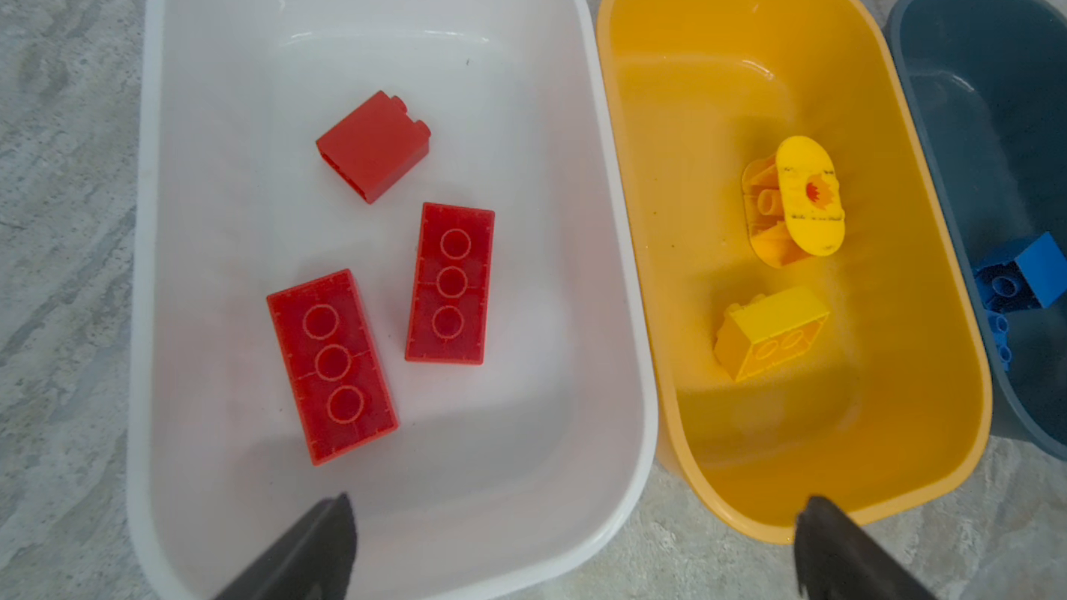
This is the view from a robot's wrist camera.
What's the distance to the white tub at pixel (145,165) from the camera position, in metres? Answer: about 0.16 m
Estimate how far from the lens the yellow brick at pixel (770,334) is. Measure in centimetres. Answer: about 24 cm
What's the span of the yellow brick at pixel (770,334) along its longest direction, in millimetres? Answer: about 58 mm
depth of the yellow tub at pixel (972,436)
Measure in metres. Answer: about 0.22 m
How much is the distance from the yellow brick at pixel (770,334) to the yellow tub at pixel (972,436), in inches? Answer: about 4 in
